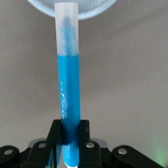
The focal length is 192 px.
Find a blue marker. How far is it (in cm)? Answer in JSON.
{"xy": [68, 90], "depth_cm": 13.9}
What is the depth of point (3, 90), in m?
0.383
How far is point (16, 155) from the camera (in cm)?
10.9
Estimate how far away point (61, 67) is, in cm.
13.7
